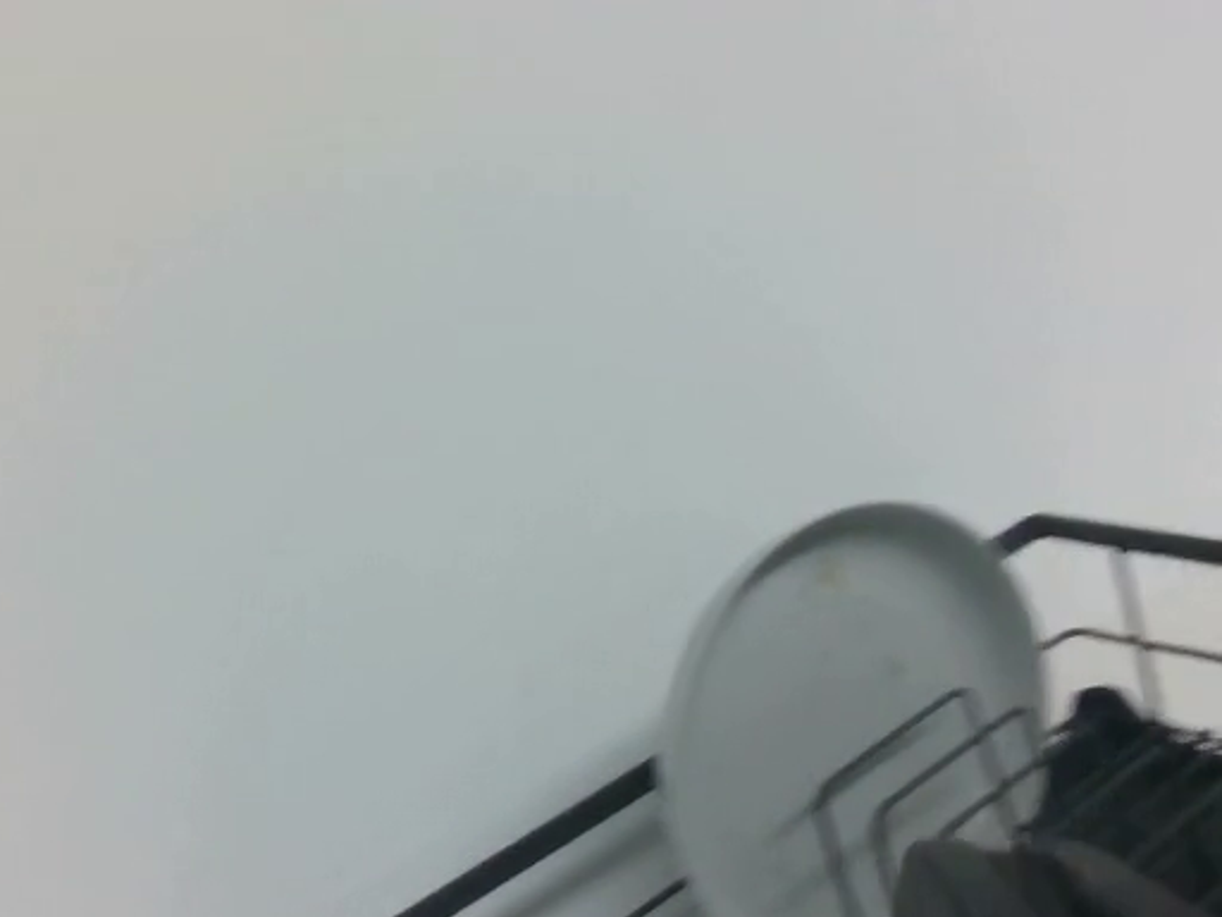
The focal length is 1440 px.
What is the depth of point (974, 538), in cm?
54.9
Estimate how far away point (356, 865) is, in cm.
57.5
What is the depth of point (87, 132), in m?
0.498
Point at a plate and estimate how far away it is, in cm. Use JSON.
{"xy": [843, 691], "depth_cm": 55.6}
